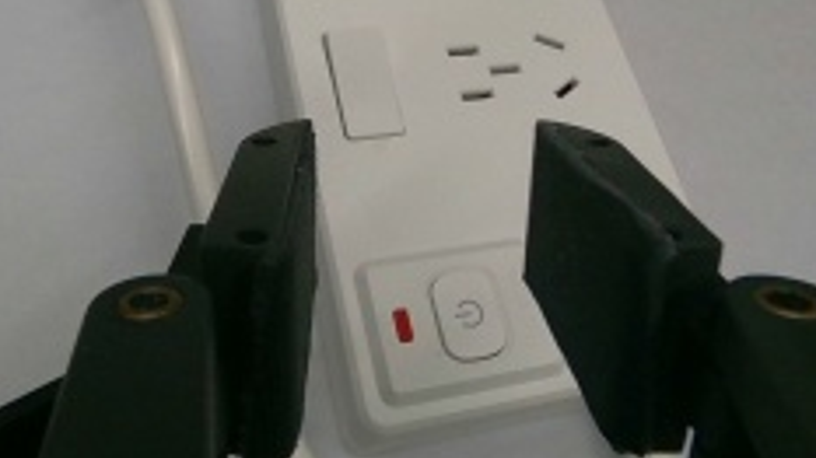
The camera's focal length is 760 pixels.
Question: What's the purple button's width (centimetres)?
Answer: Not in view.

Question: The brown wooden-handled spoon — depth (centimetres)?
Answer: No brown wooden-handled spoon in view.

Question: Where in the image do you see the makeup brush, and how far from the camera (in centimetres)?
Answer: Not in view.

